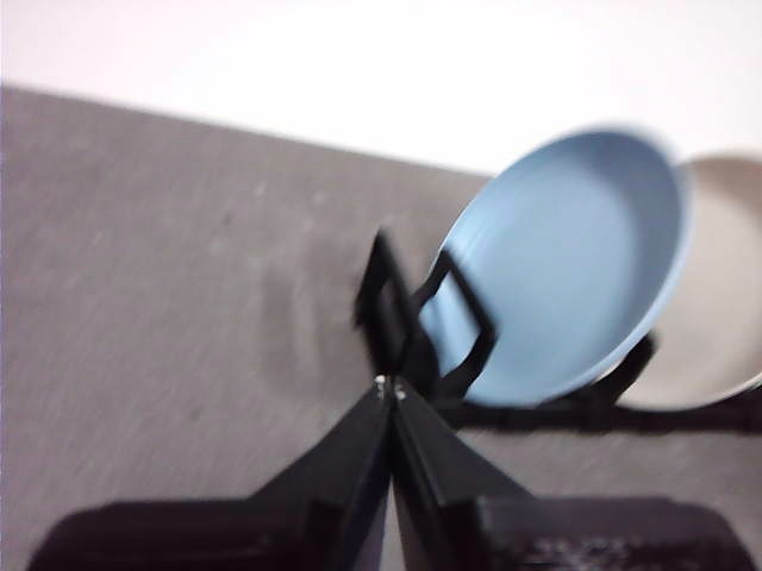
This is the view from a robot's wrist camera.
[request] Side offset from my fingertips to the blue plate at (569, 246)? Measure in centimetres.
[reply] right 12.6
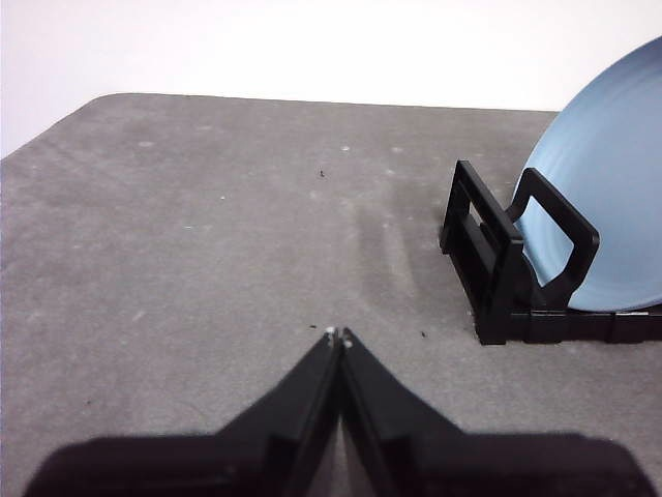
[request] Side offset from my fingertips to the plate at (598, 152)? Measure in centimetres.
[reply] right 19.9
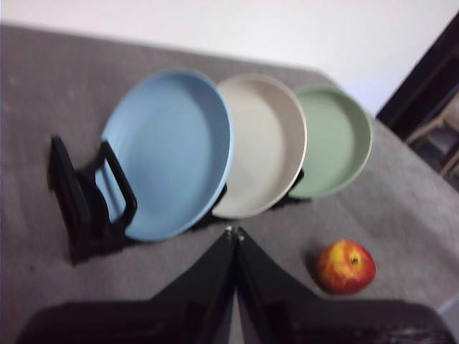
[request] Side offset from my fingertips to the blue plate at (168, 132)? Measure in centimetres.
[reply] left 8.2
